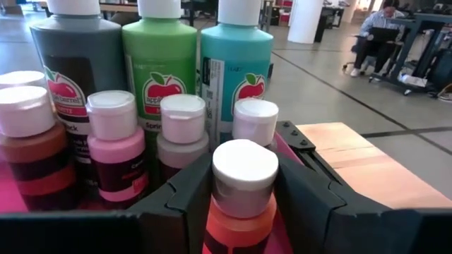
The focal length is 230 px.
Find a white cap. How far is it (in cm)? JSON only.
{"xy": [110, 105], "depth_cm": 12.6}
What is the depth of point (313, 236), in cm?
6.8
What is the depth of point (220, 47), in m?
0.140
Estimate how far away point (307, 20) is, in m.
5.275
